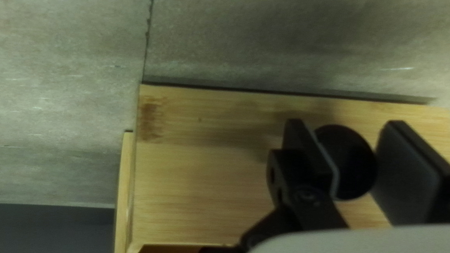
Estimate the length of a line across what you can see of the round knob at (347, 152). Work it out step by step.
True size ≈ 2.9 cm
Edges: (338, 124), (361, 196)
Size in pixels = sqrt((361 - 338)^2 + (196 - 124)^2) = 76 px
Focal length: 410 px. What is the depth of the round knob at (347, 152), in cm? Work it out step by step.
Distance from the camera = focal length * true size / size in pixels = 410 * 2.9 / 76 = 15.6 cm
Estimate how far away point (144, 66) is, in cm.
18.4
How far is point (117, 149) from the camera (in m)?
0.310
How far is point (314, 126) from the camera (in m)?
0.189
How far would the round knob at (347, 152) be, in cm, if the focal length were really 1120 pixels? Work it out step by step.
Distance from the camera = focal length * true size / size in pixels = 1120 * 2.9 / 76 = 42.7 cm
